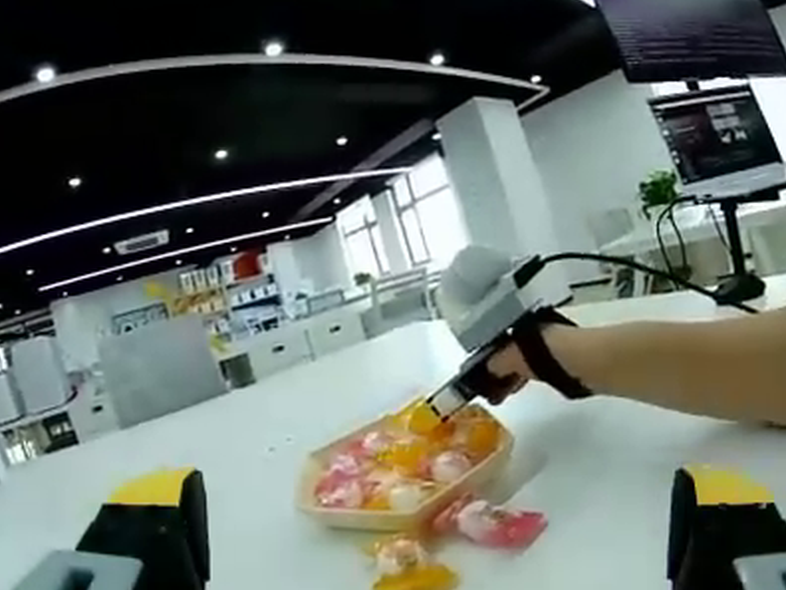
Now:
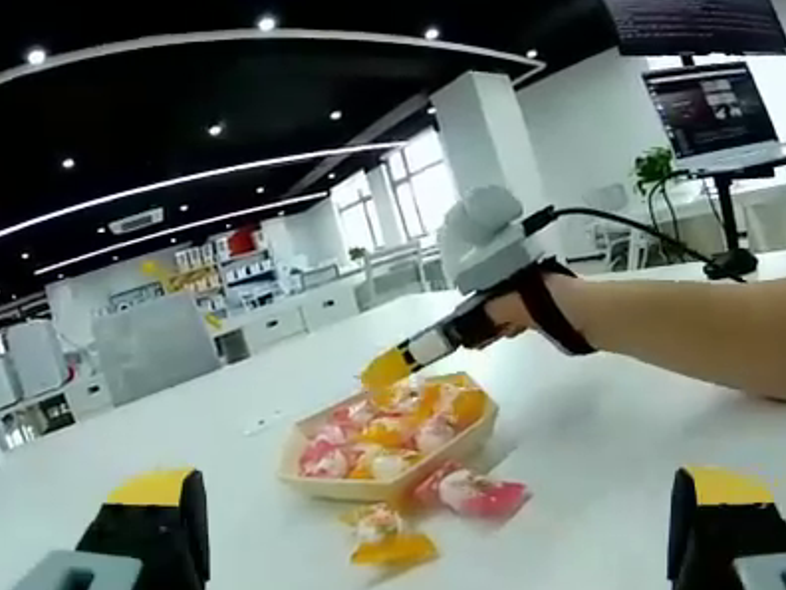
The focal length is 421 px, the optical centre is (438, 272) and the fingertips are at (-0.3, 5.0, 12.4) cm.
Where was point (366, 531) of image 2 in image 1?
[386, 561]
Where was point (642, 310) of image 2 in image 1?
[644, 354]
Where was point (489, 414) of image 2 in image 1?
[504, 444]
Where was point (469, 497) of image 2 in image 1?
[488, 528]
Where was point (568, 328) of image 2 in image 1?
[566, 377]
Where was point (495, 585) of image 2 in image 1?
out of view
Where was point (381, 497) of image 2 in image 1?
[399, 528]
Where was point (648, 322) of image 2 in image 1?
[650, 364]
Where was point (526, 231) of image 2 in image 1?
[519, 283]
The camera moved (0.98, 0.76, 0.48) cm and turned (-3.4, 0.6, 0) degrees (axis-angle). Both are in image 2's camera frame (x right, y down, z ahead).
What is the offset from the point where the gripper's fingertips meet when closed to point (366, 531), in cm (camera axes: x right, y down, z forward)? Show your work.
Same point in image 1: (386, 561)
Lens distortion: too large to triangulate
Estimated depth ≈ 22.4 cm
Right of the camera ≈ -4.5 cm
Down from the camera ≈ 16.2 cm
Offset = (right, down, depth) - fingertips = (-4.5, 16.2, 22.4) - (-0.3, 5.0, 12.4) = (-4.2, 11.2, 10.0) cm
If I closed now, would that point be between the fingertips? no
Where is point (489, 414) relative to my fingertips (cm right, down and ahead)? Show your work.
Same point in image 1: (504, 444)
Lens distortion: small
Corrected for the turn = (504, 444) rotated by (3.4, -0.6, 0) degrees = (498, 415)
Shift in x = 498 - 489 = 9 px, too small to triangulate
Estimated depth ≈ 33.4 cm
Right of the camera ≈ 4.2 cm
Down from the camera ≈ 11.8 cm
Offset = (right, down, depth) - fingertips = (4.2, 11.8, 33.4) - (-0.3, 5.0, 12.4) = (4.5, 6.8, 21.0) cm
If I closed now, would that point be between the fingertips? no
